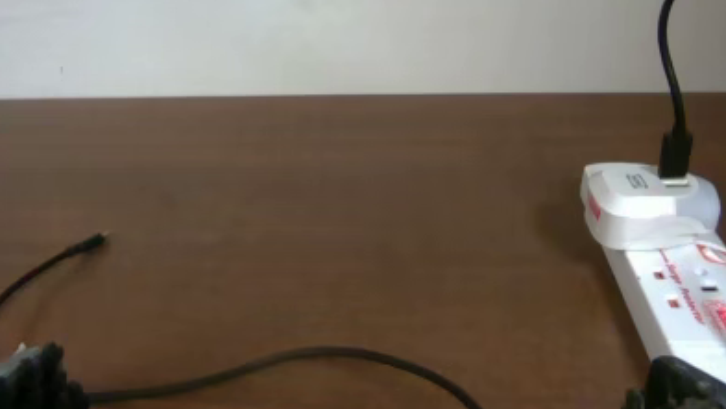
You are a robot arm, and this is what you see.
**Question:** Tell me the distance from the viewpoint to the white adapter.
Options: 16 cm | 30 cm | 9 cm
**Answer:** 30 cm

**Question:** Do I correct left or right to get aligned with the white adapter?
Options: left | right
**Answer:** right

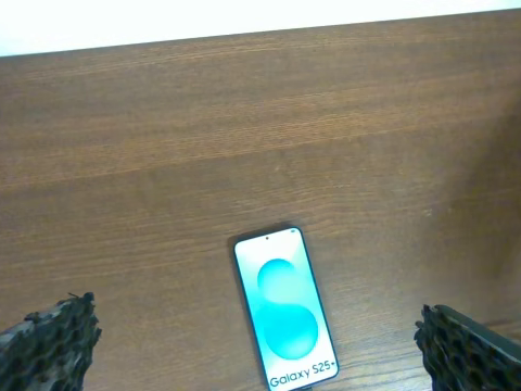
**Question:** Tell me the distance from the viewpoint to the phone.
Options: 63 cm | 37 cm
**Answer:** 37 cm

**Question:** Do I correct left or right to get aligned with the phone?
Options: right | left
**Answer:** right

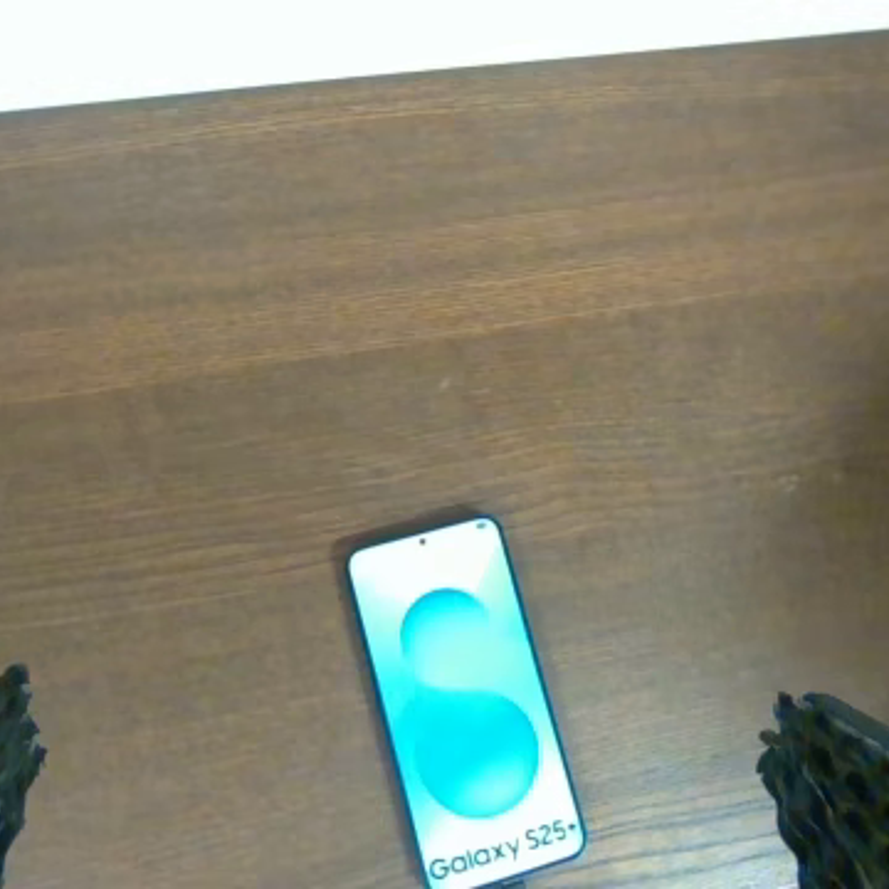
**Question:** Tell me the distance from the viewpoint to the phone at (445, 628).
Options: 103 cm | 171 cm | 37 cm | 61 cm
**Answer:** 37 cm

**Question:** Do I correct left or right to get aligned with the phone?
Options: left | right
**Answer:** right

